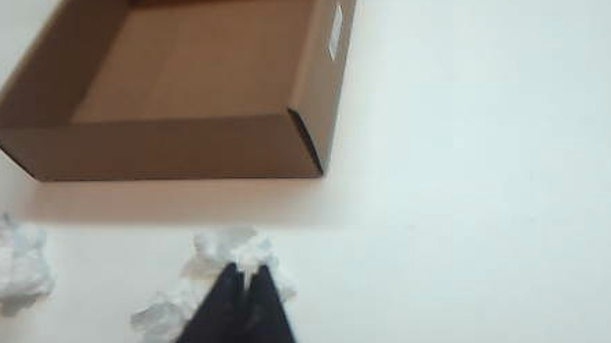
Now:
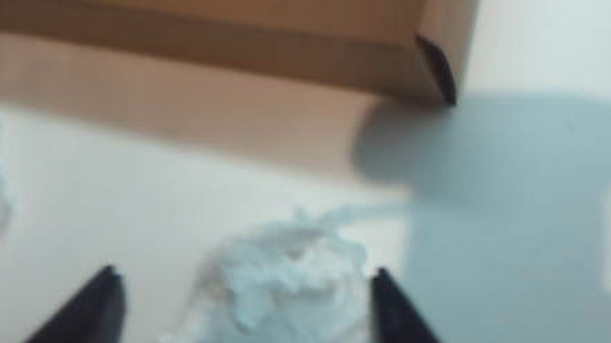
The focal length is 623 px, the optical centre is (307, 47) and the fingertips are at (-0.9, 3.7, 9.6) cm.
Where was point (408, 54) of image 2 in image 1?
[284, 120]
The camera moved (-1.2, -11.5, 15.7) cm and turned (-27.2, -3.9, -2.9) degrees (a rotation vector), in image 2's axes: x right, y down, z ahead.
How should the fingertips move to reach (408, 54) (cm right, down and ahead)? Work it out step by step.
Same point in image 1: (284, 120)
Lens distortion: small
Corrected for the turn = (284, 120) rotated by (27.2, 3.9, 2.9) degrees = (331, -186)
Shift in y = -186 - 54 = -240 px
Pixels from centre = -186 - 47 = -233 px
Depth = (focal length * move down - pixels from centre * move ahead) / shift = (623 * (-11.5) - (-233) * 15.7) / (-240) = (-7164.5 - (-3658.1)) / (-240) = -3506.4 / (-240) = 14.6 cm
Right of the camera = (x - centre x) * depth / focal length = (408 - 307) * 14.6 / 623 = 2.4 cm
Down from the camera = (y - centre y) * depth / focal length = (54 - 47) * 14.6 / 623 = 0.2 cm
Offset = (right, down, depth) - fingertips = (2.4, 0.2, 14.6) - (-0.9, 3.7, 9.6) = (3.3, -3.5, 5.0) cm
Would the fingertips close on that exact spot? no
